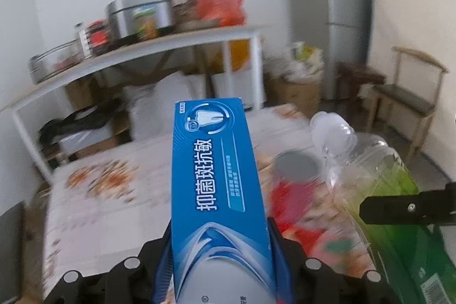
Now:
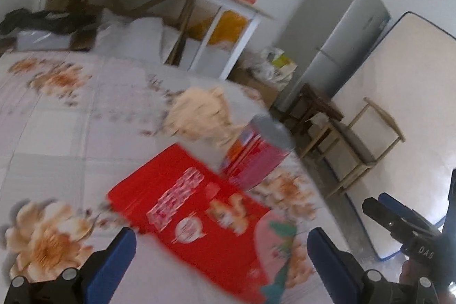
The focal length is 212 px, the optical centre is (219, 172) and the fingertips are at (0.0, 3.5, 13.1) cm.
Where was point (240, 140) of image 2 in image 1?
[274, 184]
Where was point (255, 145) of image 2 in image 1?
[285, 186]
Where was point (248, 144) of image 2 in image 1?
[280, 186]
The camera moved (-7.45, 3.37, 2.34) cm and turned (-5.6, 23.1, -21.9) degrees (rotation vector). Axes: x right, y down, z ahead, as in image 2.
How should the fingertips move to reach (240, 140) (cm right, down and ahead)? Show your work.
Same point in image 1: (274, 184)
Lens distortion: small
Corrected for the turn = (274, 184) rotated by (5.6, -23.1, 21.9) degrees = (185, 167)
Disparity in x = 185 - 240 = -55 px
Pixels from centre = 185 - 219 = -34 px
Depth = (focal length × move right - pixels from centre × move ahead) / disparity = (212 × (-7.45) - (-34) × 2.34) / (-55) = (-1579.4 - (-79.56)) / (-55) = -1499.84 / (-55) = 27.3 cm
Right of the camera = (x - centre x) × depth / focal length = (240 - 219) × 27.3 / 212 = 2.7 cm
Down from the camera = (y - centre y) × depth / focal length = (140 - 172) × 27.3 / 212 = -4.1 cm
Offset = (right, down, depth) - fingertips = (2.7, -4.1, 27.3) - (0.0, 3.5, 13.1) = (2.7, -7.6, 14.2) cm
If I closed now, would that point be between the fingertips? no
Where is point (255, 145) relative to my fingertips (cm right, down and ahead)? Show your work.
Same point in image 1: (285, 186)
Lens distortion: small
Corrected for the turn = (285, 186) rotated by (5.6, -23.1, 21.9) degrees = (194, 172)
Disparity in x = 194 - 255 = -61 px
Pixels from centre = 194 - 219 = -25 px
Depth = (focal length × move right - pixels from centre × move ahead) / disparity = (212 × (-7.45) - (-25) × 2.34) / (-61) = (-1579.4 - (-58.5)) / (-61) = -1520.9 / (-61) = 24.9 cm
Right of the camera ≈ 4.4 cm
Down from the camera ≈ -3.2 cm
Offset = (right, down, depth) - fingertips = (4.4, -3.2, 24.9) - (0.0, 3.5, 13.1) = (4.4, -6.7, 11.8) cm
If I closed now, would that point be between the fingertips? no
